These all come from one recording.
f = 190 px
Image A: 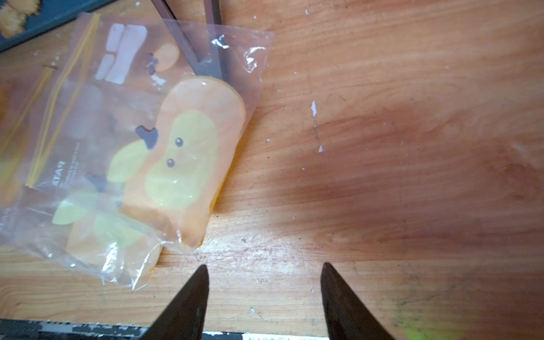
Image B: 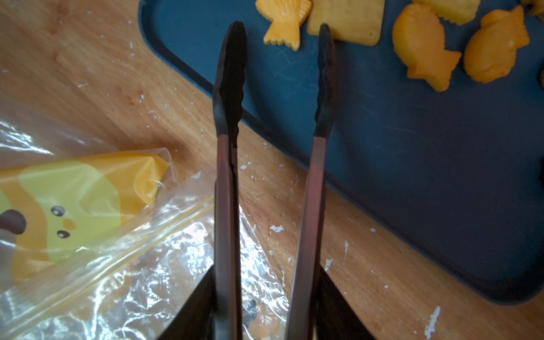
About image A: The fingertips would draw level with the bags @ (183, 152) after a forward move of 8.5 centimeters.
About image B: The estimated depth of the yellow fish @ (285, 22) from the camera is 14.6 centimeters.
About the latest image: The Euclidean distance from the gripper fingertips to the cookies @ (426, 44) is 18.5 centimeters.
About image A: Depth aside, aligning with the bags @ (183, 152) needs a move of 7.2 centimeters to the left and 2.5 centimeters up.
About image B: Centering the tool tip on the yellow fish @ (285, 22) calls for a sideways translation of 1.3 centimeters to the right.
